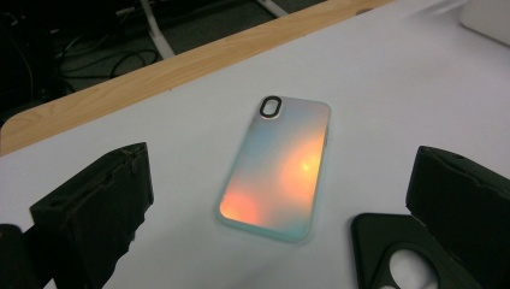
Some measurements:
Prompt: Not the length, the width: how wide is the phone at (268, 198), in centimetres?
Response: 7.6 cm

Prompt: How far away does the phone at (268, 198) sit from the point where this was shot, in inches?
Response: 8.6 in

